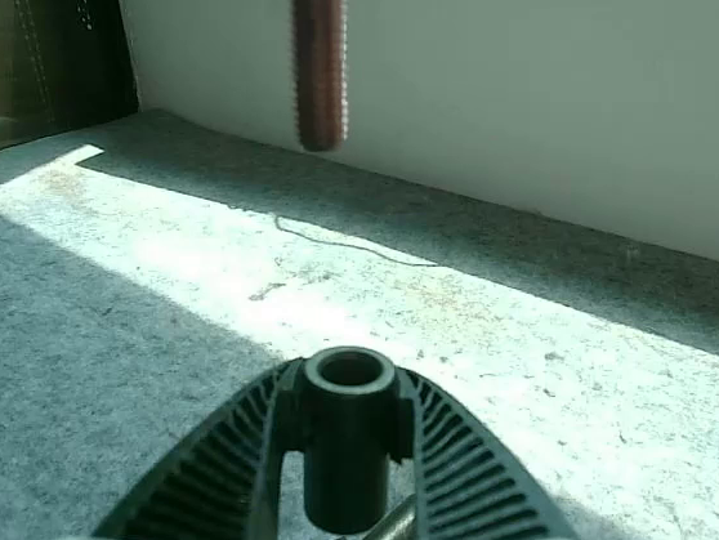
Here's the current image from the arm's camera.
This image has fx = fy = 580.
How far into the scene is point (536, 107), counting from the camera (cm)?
About 45.1 cm.
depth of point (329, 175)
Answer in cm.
About 56.1 cm.
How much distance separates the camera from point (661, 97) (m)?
About 0.397 m.
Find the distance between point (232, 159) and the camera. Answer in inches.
About 23.6 in.
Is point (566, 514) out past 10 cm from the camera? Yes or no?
Yes.
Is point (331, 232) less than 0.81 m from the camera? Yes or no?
Yes.
